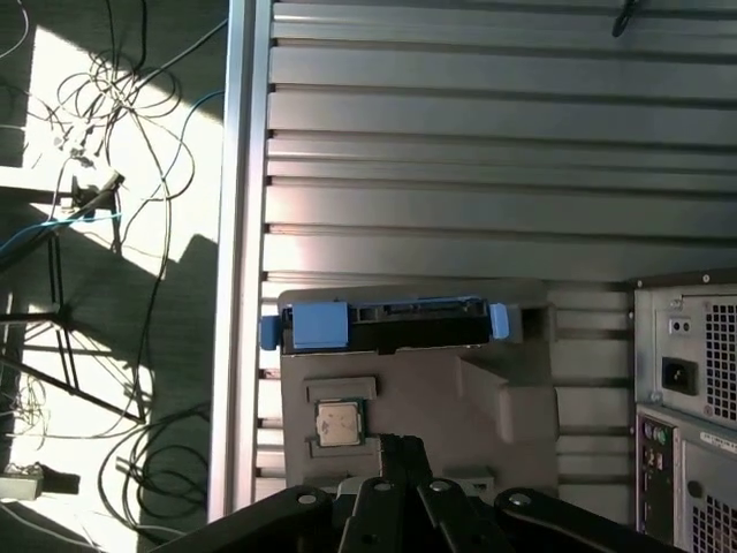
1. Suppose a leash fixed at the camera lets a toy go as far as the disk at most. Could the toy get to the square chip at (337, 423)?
No
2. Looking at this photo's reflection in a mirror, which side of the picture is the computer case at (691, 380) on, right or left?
Left
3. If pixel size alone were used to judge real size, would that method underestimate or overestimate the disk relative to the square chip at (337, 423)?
Overestimate
